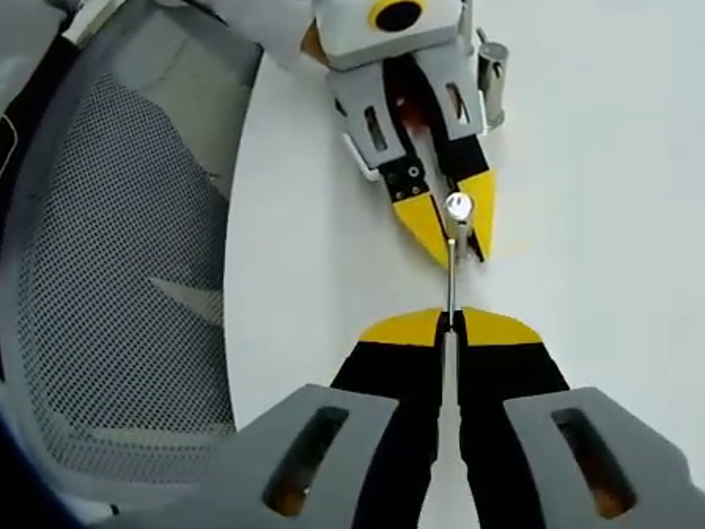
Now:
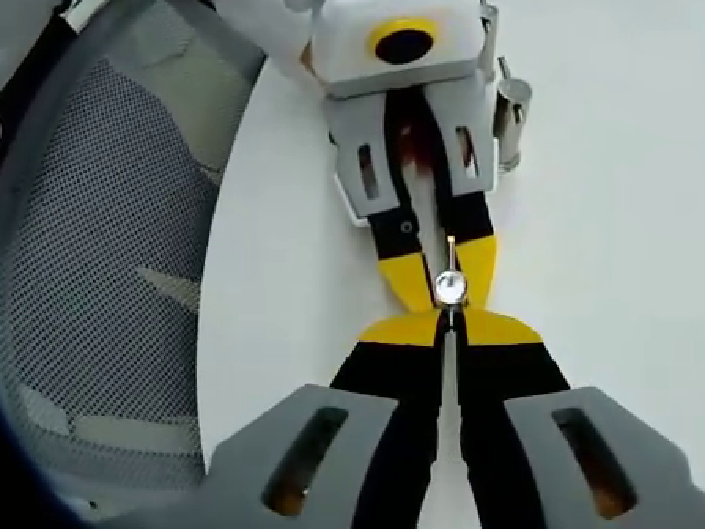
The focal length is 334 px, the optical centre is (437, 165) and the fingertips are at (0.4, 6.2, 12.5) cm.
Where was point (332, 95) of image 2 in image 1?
[337, 68]
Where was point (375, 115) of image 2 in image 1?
[376, 81]
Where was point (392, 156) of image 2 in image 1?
[394, 115]
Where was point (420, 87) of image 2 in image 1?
[412, 54]
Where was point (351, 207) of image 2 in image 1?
[362, 160]
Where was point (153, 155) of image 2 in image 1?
[161, 162]
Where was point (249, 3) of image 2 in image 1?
[249, 4]
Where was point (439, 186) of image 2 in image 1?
[437, 135]
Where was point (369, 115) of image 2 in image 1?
[370, 82]
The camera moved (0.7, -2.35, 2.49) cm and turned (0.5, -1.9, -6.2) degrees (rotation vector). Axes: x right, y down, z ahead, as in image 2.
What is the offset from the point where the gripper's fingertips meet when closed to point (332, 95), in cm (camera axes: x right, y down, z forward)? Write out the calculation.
Same point in image 1: (337, 68)
Lens distortion: too large to triangulate
Estimated depth ≈ 15.4 cm
Right of the camera ≈ -5.1 cm
Down from the camera ≈ -3.4 cm
Offset = (right, down, depth) − fingertips = (-5.1, -3.4, 15.4) − (0.4, 6.2, 12.5) = (-5.5, -9.6, 2.9) cm
Between the fingers? no
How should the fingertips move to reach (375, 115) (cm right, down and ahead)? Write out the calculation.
Same point in image 1: (376, 81)
Lens distortion: small
Without the rotation = (376, 81) rotated by (-0.5, 1.9, 6.2) degrees = (397, 79)
Disparity in y = 79 − 115 = -36 px
Pixels from centre = 79 − 165 = -86 px
Depth = (focal length × move down − pixels from centre × move ahead) / disparity = (334 × (-2.35) − (-86) × 2.49) / (-36) = (-784.9 − (-214.14)) / (-36) = -570.76 / (-36) = 15.9 cm
Right of the camera = (x − centre x) × depth / focal length = (375 − 437) × 15.9 / 334 = -3.0 cm
Down from the camera = (y − centre y) × depth / focal length = (115 − 165) × 15.9 / 334 = -2.4 cm
Offset = (right, down, depth) − fingertips = (-3.0, -2.4, 15.9) − (0.4, 6.2, 12.5) = (-3.4, -8.6, 3.4) cm
Between the fingers? no
